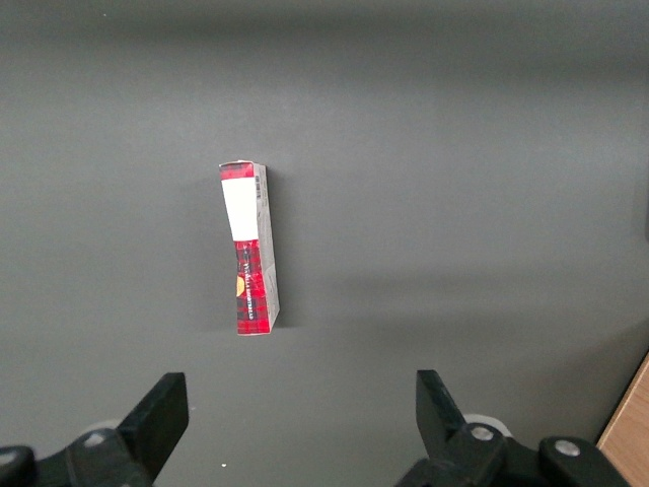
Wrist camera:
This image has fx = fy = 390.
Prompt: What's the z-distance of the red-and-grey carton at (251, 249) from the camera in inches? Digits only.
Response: 18.5

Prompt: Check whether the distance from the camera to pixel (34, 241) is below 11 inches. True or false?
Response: False

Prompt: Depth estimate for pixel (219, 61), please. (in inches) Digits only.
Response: 19.6

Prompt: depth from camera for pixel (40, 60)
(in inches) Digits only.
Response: 19.5

